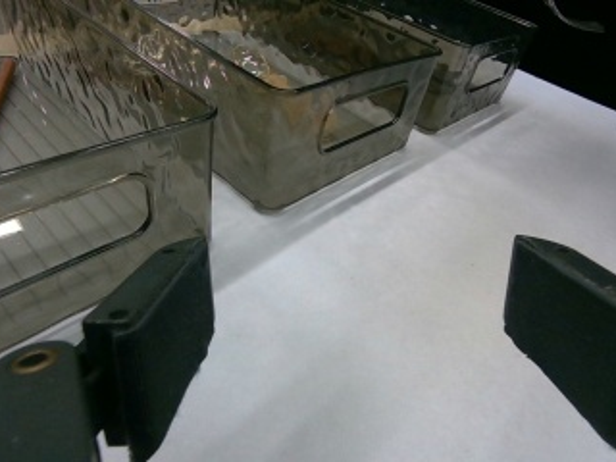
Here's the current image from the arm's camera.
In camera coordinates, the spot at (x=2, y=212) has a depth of 130 millimetres.
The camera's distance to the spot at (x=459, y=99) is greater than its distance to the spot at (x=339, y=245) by 112 millimetres.
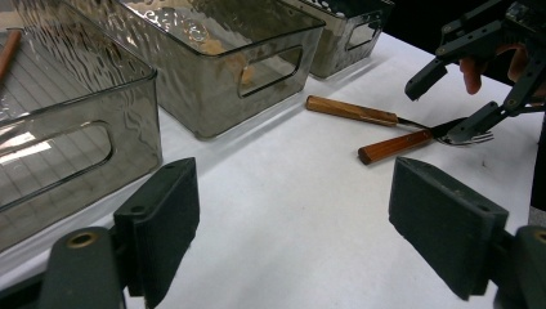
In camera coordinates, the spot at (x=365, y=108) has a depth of 299 millimetres.
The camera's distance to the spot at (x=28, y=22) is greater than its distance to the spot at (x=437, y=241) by 196 millimetres.
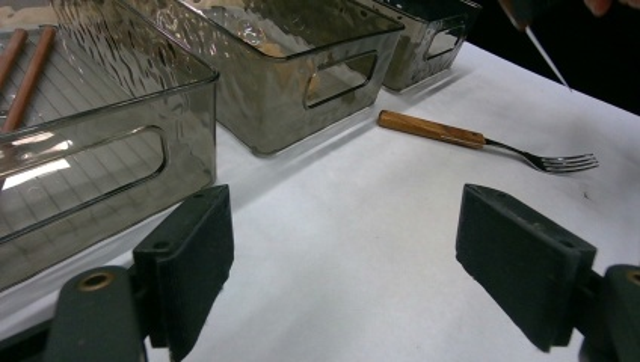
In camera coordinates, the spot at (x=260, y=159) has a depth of 238 millimetres.
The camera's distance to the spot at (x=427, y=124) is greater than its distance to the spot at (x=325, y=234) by 96 millimetres.
